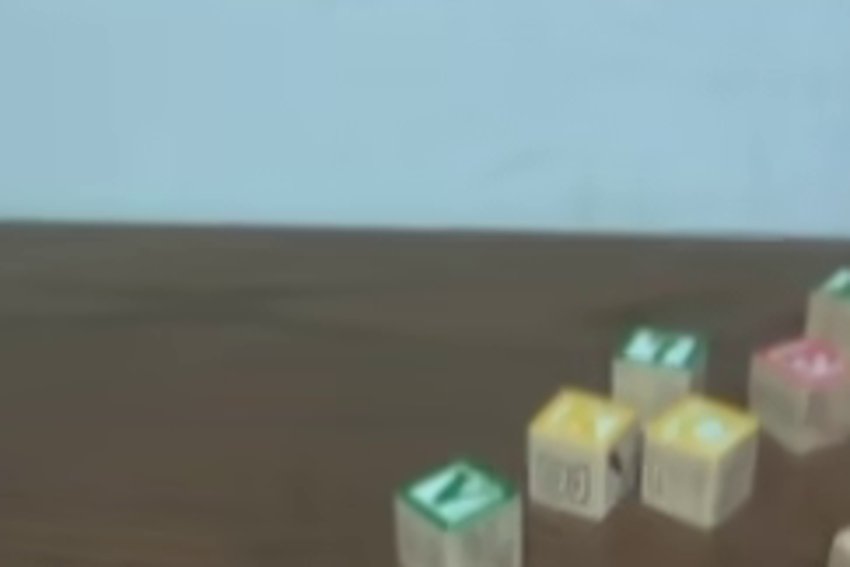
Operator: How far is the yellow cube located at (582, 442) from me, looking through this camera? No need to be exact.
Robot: About 39 cm
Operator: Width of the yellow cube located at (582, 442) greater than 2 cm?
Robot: Yep
